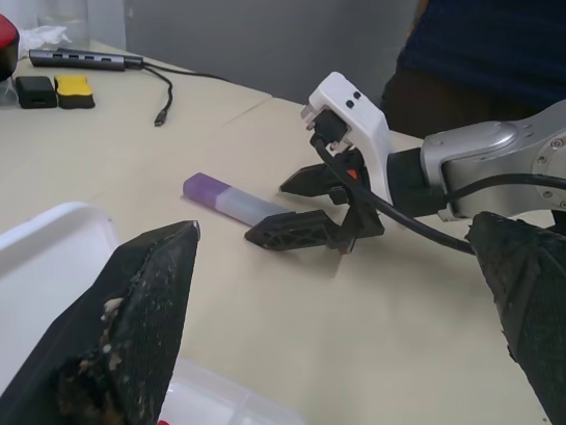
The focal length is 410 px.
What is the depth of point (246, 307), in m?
0.26
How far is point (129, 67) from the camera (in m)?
0.60
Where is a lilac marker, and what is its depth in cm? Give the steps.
Pixel: (201, 188)
Endpoints: (229, 215), (239, 190)
Apparent size = sqrt((239 - 229)**2 + (215 - 190)**2) = 27 px
True size ~ 2.2 cm
Depth = focal length * true size / apparent size = 410 * 2.2 / 27 = 33.4 cm
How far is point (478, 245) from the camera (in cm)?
10.0
